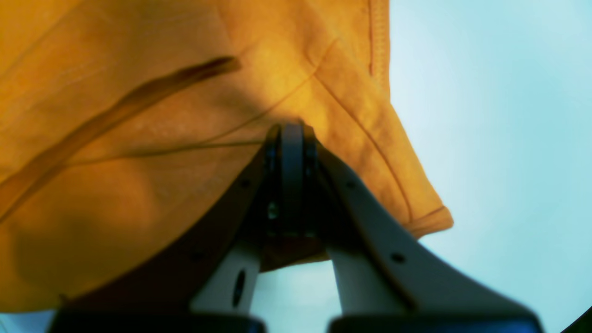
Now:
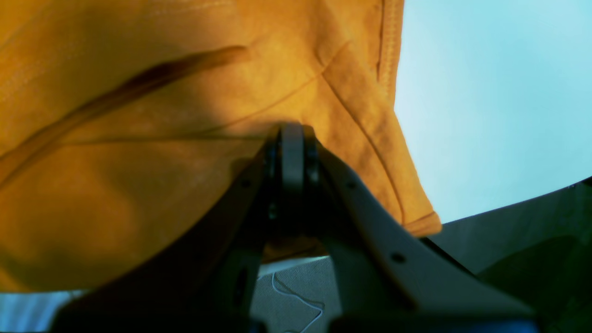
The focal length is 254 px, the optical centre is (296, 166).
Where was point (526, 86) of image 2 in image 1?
hidden
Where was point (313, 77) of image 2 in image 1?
moved
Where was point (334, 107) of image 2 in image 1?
moved
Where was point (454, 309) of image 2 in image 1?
on the gripper
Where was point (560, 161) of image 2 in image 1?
out of view
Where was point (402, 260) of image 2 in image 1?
on the gripper
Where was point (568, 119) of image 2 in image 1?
hidden
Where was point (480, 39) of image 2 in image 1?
hidden
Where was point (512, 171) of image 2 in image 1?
out of view
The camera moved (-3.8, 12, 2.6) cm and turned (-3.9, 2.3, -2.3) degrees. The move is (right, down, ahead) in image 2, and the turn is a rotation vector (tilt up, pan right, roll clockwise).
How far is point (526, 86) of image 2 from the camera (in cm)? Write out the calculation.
Match in image 1: hidden, so can't triangulate
Depth by eye ≈ 13.4 cm
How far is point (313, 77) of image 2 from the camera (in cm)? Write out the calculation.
Match in image 1: it moved, so can't triangulate
Depth by eye ≈ 11.3 cm
